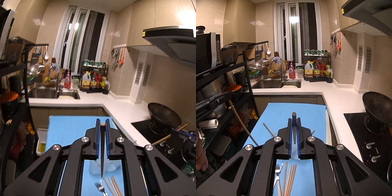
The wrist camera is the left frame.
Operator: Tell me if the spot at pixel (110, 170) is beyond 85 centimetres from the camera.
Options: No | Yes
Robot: No
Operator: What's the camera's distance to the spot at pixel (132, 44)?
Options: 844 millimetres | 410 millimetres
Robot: 844 millimetres
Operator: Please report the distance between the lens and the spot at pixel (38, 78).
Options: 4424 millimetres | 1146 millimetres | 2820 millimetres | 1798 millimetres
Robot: 1146 millimetres
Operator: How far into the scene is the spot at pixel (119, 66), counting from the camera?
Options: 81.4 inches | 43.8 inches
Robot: 43.8 inches
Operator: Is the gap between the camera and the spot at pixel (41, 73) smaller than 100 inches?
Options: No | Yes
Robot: Yes
